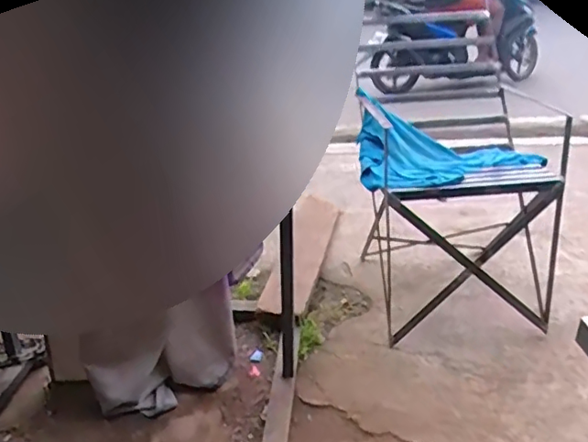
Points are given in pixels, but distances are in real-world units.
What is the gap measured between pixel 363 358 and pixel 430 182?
0.469m

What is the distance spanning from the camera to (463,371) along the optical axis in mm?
1356

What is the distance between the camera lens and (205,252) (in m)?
0.864

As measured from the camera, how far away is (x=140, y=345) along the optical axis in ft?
4.060

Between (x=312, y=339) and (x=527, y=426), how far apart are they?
0.537m

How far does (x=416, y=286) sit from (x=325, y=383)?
517mm

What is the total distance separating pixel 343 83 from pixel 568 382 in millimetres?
882

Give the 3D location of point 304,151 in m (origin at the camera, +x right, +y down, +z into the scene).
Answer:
(0.019, -0.122, 0.992)

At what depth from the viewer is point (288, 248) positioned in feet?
3.805

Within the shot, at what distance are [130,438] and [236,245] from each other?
23.80 inches

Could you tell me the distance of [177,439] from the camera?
119.1cm

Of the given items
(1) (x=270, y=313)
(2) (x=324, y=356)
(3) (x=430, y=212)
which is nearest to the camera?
(2) (x=324, y=356)

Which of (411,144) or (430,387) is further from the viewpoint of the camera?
(411,144)

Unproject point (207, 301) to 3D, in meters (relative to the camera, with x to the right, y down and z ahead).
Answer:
(-0.194, 0.180, 1.264)

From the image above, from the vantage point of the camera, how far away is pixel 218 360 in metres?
1.350

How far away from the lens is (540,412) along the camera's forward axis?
123.7 centimetres

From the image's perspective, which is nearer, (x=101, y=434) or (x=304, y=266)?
(x=101, y=434)

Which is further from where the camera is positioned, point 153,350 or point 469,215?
point 469,215

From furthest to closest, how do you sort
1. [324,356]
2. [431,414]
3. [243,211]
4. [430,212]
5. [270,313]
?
[430,212] → [270,313] → [324,356] → [431,414] → [243,211]

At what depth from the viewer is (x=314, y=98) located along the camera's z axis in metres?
0.966

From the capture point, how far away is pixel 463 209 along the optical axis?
2183mm

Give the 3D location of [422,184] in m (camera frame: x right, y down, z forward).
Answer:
(0.298, -0.084, 1.306)

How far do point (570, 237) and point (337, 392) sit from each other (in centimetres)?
120.7
